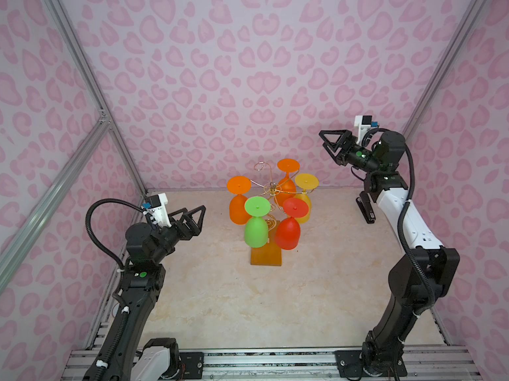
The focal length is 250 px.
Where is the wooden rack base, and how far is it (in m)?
(269, 254), 0.986 m
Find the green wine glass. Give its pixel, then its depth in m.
(256, 226), 0.761 m
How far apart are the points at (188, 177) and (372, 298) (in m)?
0.935
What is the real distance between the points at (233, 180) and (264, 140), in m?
0.368
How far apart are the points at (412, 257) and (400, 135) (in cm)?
33.3
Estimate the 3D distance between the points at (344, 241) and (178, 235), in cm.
71.2
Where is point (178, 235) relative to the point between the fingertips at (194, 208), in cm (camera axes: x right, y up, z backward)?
-2.7, -7.2, 7.0
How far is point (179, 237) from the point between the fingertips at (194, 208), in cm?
10.5
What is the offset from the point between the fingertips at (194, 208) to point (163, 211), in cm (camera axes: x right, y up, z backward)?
-6.1, -0.8, 9.1
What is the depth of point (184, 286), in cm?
92.1
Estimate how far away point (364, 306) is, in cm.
86.8
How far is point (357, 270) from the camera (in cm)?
95.7
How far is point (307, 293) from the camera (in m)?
0.897
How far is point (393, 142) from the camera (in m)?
0.608
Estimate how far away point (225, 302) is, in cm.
87.6
